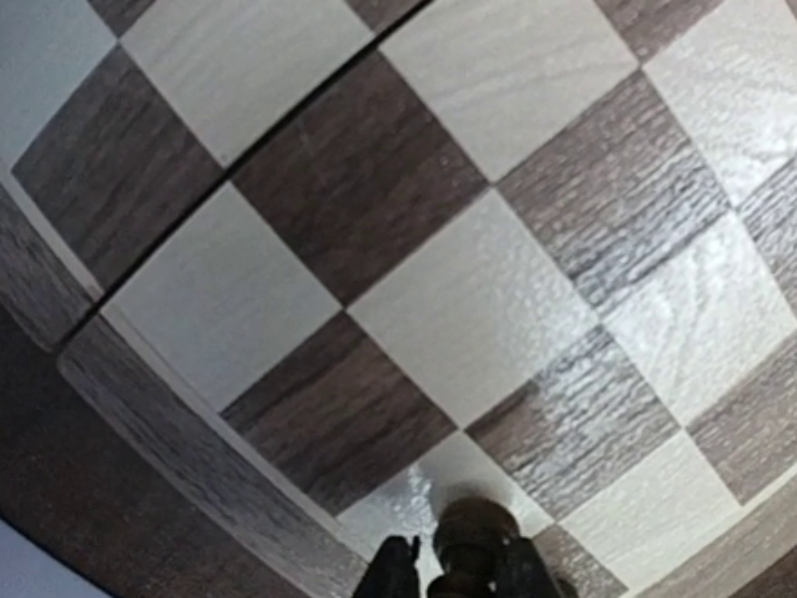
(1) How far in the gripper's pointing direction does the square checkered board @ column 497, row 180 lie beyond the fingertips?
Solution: 1.0 inches
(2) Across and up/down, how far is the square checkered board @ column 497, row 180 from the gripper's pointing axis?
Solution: right 0.2 inches; up 2.3 inches
